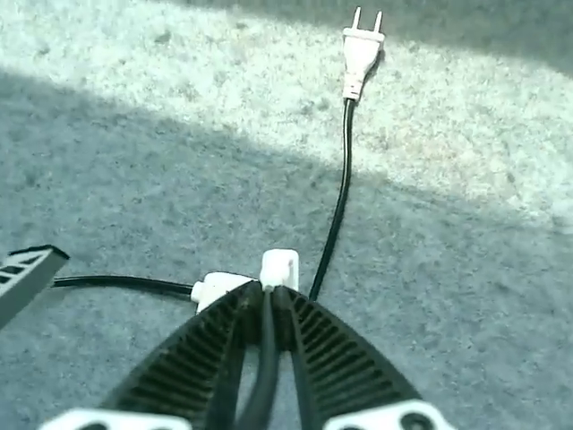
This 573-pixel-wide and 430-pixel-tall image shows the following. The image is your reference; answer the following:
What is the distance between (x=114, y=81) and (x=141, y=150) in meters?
0.050

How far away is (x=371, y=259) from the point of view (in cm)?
22.6

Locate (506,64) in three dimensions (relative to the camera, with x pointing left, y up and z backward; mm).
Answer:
(-117, 85, -227)

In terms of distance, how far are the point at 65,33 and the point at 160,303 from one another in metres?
0.190

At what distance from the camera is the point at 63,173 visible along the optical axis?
26.0cm

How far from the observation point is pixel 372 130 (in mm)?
234

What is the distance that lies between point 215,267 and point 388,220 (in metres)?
0.104

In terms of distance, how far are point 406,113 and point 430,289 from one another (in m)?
0.100

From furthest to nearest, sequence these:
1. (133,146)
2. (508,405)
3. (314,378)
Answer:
(133,146)
(508,405)
(314,378)

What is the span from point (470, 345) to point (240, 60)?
0.691 ft

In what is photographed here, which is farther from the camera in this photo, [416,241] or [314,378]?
[416,241]

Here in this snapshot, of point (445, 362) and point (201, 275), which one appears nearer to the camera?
point (445, 362)

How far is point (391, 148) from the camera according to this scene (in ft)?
0.759

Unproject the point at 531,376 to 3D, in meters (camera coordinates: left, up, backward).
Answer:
(-0.121, -0.084, -0.209)

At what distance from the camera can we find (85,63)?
0.870ft

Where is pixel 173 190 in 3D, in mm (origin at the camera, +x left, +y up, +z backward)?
(75, 15, -247)

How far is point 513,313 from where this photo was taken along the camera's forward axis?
8.40 inches

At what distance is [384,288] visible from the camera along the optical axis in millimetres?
224

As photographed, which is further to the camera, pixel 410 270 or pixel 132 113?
pixel 132 113

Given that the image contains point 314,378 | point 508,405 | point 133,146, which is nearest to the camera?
point 314,378

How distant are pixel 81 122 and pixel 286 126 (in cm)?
13.4

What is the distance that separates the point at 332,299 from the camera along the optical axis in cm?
22.7

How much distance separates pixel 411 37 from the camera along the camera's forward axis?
237 millimetres
